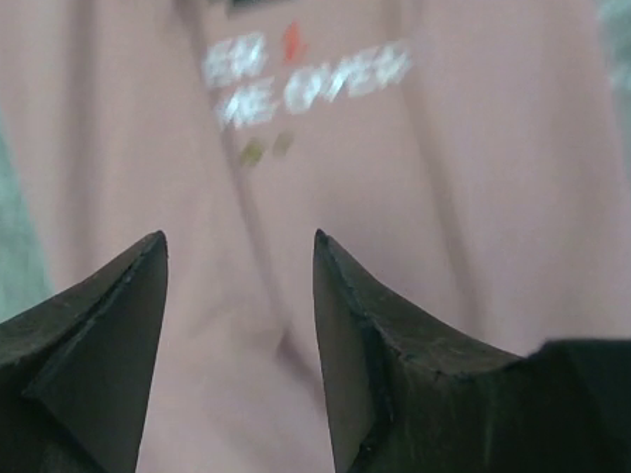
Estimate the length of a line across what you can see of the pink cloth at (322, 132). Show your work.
True span: about 26.6 cm
Endpoints: (30, 207), (603, 60)
Span in pixels = sqrt((603 - 30)^2 + (207 - 60)^2) = 592 px
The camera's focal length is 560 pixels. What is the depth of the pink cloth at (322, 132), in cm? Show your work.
Distance from the camera = focal length * true span / span in pixels = 560 * 26.6 / 592 = 25.2 cm
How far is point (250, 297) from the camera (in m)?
0.264
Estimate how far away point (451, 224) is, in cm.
25.1
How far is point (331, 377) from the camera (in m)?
0.111
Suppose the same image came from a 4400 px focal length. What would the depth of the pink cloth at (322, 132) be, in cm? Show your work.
Distance from the camera = focal length * true span / span in pixels = 4400 * 26.6 / 592 = 197.7 cm
